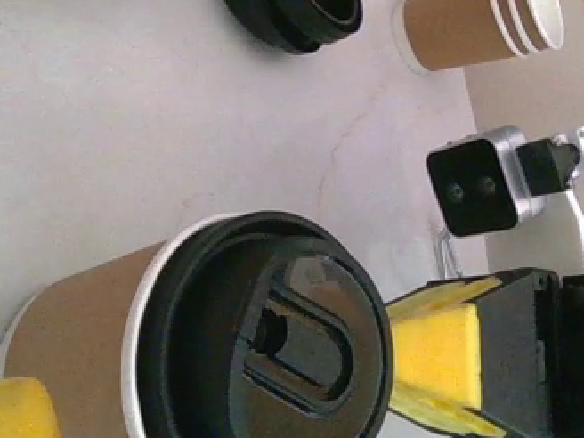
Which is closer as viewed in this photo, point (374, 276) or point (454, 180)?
point (454, 180)

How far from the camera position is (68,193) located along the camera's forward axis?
0.945 feet

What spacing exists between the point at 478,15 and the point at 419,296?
30.3 cm

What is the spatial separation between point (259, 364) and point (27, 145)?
0.145 meters

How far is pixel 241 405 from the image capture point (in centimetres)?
17.8

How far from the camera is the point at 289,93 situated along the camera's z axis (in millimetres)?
422

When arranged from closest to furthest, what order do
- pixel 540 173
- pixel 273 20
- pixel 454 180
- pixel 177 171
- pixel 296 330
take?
pixel 296 330
pixel 540 173
pixel 454 180
pixel 177 171
pixel 273 20

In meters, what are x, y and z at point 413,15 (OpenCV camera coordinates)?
(0.098, -0.164, 0.547)

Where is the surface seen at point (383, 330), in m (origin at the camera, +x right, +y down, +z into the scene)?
(0.029, 0.035, 0.222)

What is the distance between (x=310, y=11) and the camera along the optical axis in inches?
14.37

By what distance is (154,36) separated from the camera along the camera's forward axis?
0.339 metres

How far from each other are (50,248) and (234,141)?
0.126m

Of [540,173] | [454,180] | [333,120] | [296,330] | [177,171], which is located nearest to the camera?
[296,330]

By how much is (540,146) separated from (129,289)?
0.173 metres

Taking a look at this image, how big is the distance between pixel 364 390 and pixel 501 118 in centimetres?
57.3

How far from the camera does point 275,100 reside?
0.409 metres

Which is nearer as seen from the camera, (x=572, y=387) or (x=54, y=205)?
(x=572, y=387)

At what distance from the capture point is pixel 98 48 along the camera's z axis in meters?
0.311

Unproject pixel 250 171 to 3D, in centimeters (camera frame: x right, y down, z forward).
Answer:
(-2.2, -2.6, 38.0)

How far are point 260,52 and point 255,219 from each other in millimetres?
218

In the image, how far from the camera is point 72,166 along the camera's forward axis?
29.1 cm

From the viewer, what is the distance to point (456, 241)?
583 mm

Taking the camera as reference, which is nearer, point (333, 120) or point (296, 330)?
point (296, 330)
